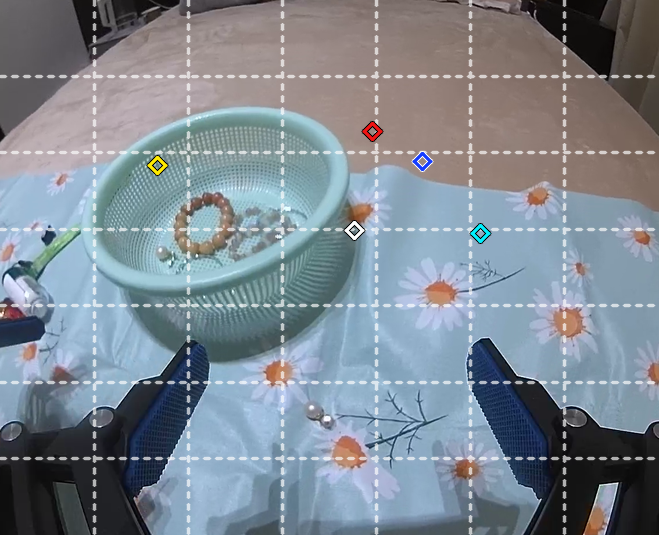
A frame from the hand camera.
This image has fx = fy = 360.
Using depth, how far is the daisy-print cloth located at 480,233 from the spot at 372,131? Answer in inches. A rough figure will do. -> 7
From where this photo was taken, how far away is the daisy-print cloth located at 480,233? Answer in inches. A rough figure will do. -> 11
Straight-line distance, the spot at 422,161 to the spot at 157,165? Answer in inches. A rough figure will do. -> 11
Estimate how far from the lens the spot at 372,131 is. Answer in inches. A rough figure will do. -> 15
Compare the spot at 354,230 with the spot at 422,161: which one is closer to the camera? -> spot at 354,230
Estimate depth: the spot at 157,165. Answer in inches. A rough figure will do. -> 12
